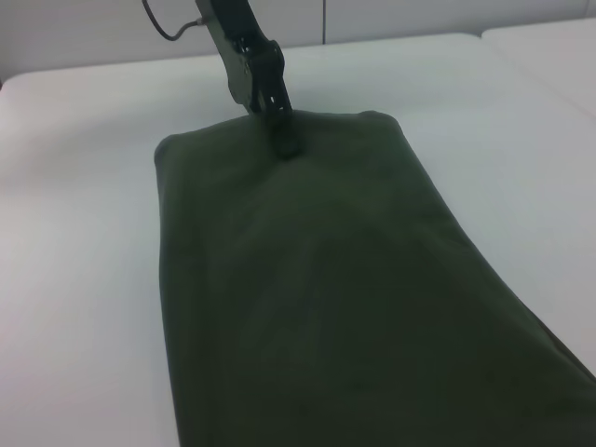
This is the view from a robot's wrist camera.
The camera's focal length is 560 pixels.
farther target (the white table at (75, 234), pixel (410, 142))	pixel (410, 142)
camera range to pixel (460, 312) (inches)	13
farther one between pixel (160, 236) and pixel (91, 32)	pixel (91, 32)
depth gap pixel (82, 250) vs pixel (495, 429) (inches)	5
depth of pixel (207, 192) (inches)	17
